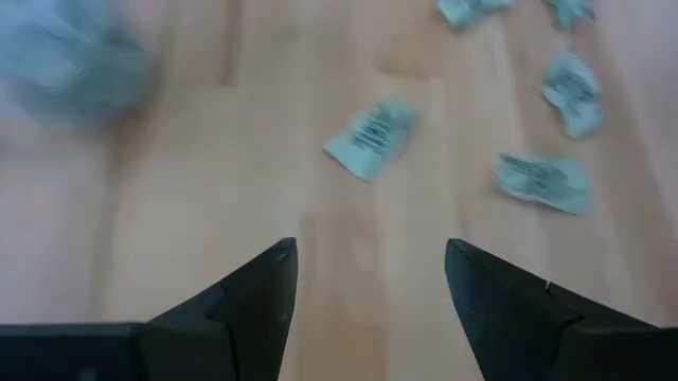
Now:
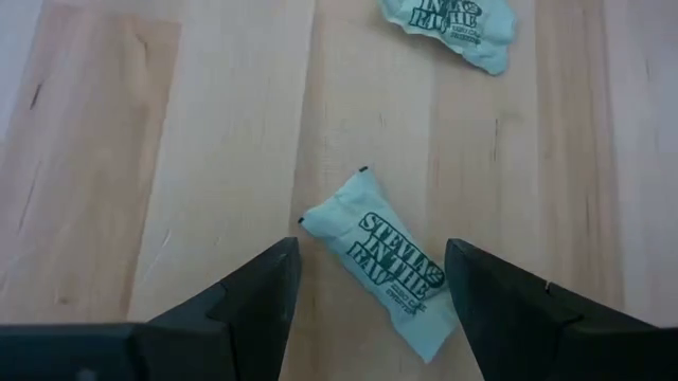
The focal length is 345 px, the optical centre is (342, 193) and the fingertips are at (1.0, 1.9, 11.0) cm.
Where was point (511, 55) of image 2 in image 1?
[588, 198]
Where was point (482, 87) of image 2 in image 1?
[574, 224]
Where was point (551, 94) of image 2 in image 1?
[623, 221]
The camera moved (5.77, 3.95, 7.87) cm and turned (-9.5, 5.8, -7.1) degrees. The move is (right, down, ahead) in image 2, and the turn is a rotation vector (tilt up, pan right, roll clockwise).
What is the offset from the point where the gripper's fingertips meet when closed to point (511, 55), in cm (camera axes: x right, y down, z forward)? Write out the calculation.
Match in image 1: (588, 198)
Lens distortion: small
Without the rotation = (588, 198) rotated by (9.5, -5.8, 7.1) degrees = (541, 169)
Shift in y = 169 − 55 = 114 px
Pixels from centre = 169 − 193 = -24 px
Depth = (focal length × move down − pixels from centre × move ahead) ÷ shift = (345 × 3.95 − (-24) × 7.87) ÷ 114 = (1362.75 − (-188.88)) ÷ 114 = 1551.63 ÷ 114 = 13.6 cm
Right of the camera ≈ 6.8 cm
Down from the camera ≈ -5.5 cm
Offset = (right, down, depth) − fingertips = (6.8, -5.5, 13.6) − (1.0, 1.9, 11.0) = (5.8, -7.4, 2.6) cm
If I closed now, would that point be between the fingertips? no
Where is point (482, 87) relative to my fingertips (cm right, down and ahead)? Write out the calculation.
Match in image 1: (574, 224)
Lens distortion: small
Without the rotation = (574, 224) rotated by (9.5, -5.8, 7.1) degrees = (523, 191)
Shift in y = 191 − 87 = 104 px
Pixels from centre = 191 − 193 = -2 px
Depth = (focal length × move down − pixels from centre × move ahead) ÷ shift = (345 × 3.95 − (-2) × 7.87) ÷ 104 = (1362.75 − (-15.74)) ÷ 104 = 1378.49 ÷ 104 = 13.3 cm
Right of the camera = (x − centre x) × depth ÷ focal length = (482 − 342) × 13.3 ÷ 345 = 5.4 cm
Down from the camera = (y − centre y) × depth ÷ focal length = (87 − 193) × 13.3 ÷ 345 = -4.1 cm
Offset = (right, down, depth) − fingertips = (5.4, -4.1, 13.3) − (1.0, 1.9, 11.0) = (4.4, -6.0, 2.3) cm
If I closed now, would that point be between the fingertips? no
